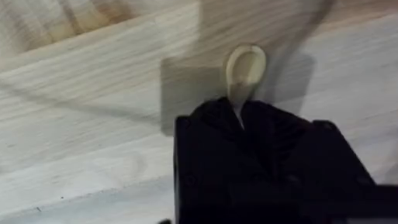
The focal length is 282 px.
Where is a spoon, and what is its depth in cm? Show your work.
Pixel: (243, 73)
Opposite edges: (223, 71), (257, 88)
Apparent size = √((257 − 223)² + (88 − 71)²) = 38 px
Physical size ≈ 2.8 cm
Distance from the camera = focal length × physical size / apparent size = 282 × 2.8 / 38 = 20.8 cm
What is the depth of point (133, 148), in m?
0.227
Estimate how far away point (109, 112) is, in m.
0.208
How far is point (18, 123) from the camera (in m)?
0.209
